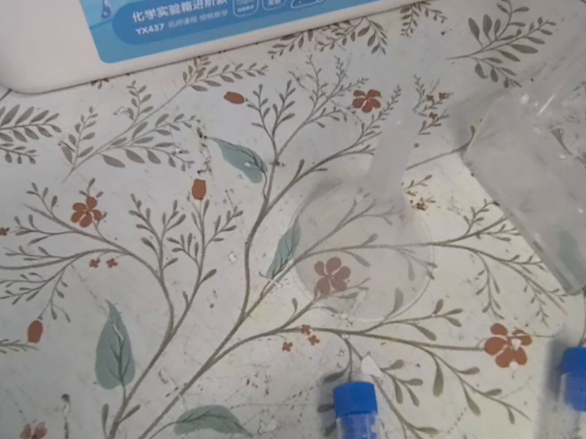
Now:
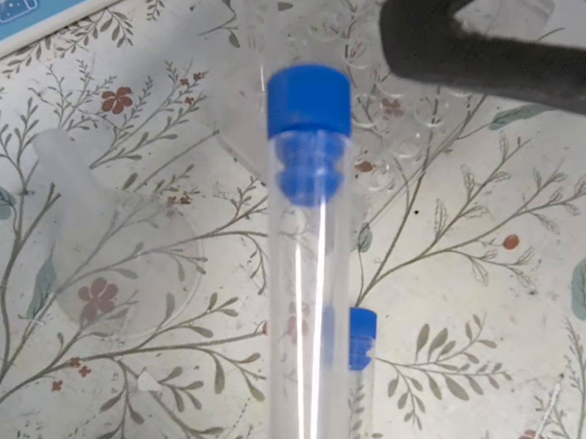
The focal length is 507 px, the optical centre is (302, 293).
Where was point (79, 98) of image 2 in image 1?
[333, 91]
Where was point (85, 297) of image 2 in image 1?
[321, 272]
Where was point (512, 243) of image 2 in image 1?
out of view
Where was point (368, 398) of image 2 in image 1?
out of view
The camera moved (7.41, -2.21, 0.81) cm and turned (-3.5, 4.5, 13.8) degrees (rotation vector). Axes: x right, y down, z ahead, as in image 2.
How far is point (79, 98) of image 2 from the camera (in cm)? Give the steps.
Same point in image 1: (333, 91)
Lens distortion: small, but non-square pixels can throw off triangulation
Depth ~ 23.2 cm
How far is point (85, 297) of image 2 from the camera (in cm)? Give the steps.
Same point in image 1: (321, 272)
Lens distortion: small
Corrected for the turn = (321, 272) rotated by (3.5, -4.5, -13.8) degrees = (272, 242)
Shift in x = 272 - 85 = 187 px
Pixels from centre = 272 - 302 = -30 px
Depth = (focal length * move right - pixels from centre * move ahead) / shift = (507 * 7.41 - (-30) * 0.81) / 187 = (3756.87 - (-24.3)) / 187 = 3781.17 / 187 = 20.2 cm
